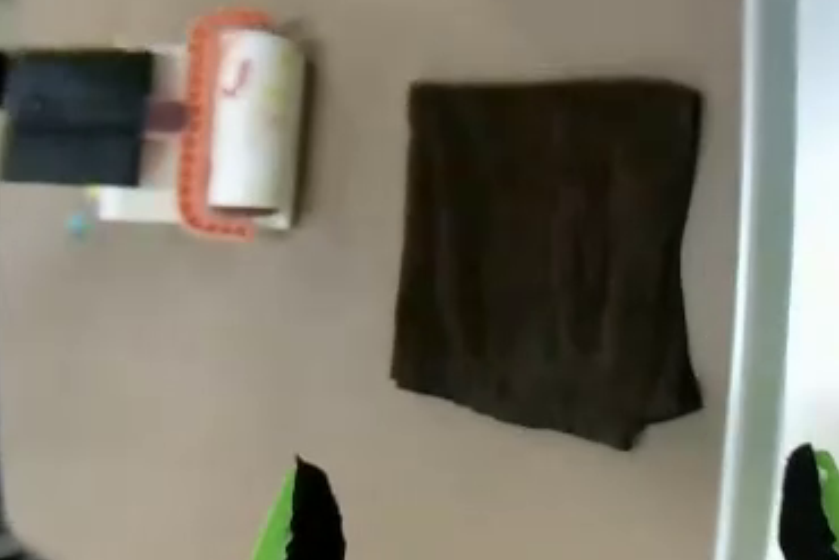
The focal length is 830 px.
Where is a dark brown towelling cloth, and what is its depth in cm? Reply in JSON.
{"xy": [549, 191], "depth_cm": 39.4}
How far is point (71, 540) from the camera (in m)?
0.642
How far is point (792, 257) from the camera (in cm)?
33.3
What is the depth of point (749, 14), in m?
0.325
